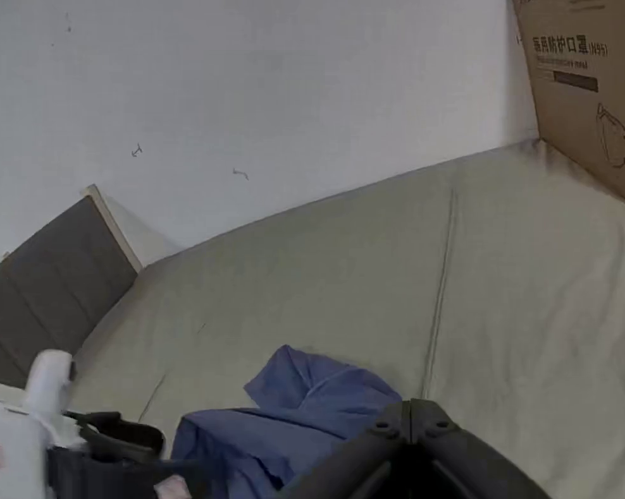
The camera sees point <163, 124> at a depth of 1.09 m.
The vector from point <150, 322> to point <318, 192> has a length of 0.62 m.
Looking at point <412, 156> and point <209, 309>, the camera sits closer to point <209, 309>.
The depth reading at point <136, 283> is 1.22 m.
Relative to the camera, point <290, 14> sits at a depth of 0.87 m.
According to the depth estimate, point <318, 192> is 1.12 m from the camera.
